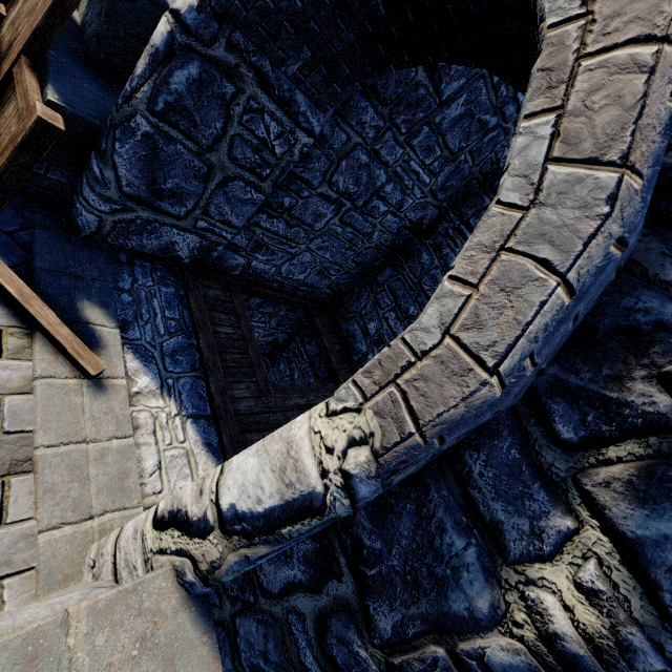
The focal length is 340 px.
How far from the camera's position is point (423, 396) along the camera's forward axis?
3.30 ft

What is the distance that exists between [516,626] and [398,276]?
528 centimetres

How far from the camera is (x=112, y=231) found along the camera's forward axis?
3.47 metres

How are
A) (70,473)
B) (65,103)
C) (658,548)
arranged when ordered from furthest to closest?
(65,103), (70,473), (658,548)

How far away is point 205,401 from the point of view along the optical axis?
3523 mm

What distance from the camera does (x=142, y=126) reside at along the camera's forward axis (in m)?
2.76

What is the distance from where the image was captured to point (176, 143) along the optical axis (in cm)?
296

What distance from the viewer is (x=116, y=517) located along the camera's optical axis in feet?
7.82

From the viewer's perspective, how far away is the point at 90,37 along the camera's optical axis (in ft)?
10.7

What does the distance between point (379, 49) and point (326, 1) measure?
0.52 m

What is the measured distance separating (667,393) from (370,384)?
31.2 inches

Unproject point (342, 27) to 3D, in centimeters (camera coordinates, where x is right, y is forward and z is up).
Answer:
(5, 249, 228)

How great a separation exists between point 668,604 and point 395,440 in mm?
760

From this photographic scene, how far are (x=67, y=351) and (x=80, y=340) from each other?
0.13 metres

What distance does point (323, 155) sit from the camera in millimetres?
3787

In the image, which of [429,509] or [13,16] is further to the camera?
[13,16]

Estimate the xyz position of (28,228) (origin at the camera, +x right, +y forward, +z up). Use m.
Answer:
(-2.80, 3.07, 0.98)

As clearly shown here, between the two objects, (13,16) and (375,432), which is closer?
(375,432)

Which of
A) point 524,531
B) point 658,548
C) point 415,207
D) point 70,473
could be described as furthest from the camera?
point 415,207

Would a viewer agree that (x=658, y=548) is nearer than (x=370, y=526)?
Yes

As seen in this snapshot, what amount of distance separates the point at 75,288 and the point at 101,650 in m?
2.83

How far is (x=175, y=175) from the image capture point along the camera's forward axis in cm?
321

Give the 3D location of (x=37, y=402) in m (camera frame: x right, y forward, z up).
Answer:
(-2.15, 2.42, -0.48)
